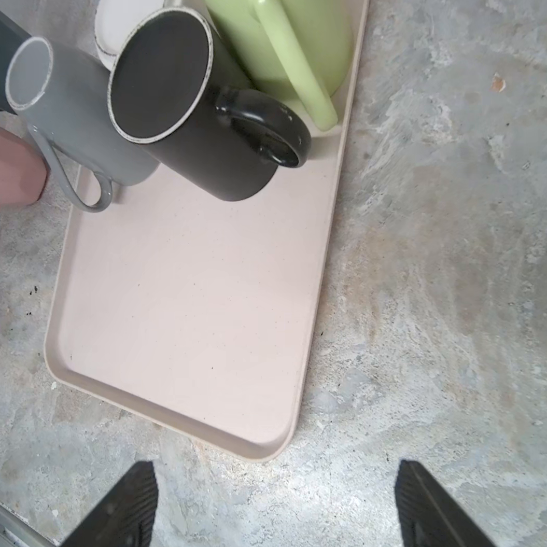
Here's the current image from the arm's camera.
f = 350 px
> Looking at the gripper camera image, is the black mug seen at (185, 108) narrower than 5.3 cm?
no
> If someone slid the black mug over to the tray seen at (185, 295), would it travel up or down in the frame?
down
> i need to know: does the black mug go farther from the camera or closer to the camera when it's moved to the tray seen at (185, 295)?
farther
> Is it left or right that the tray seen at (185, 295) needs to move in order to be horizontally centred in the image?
right
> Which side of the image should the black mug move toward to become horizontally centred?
right
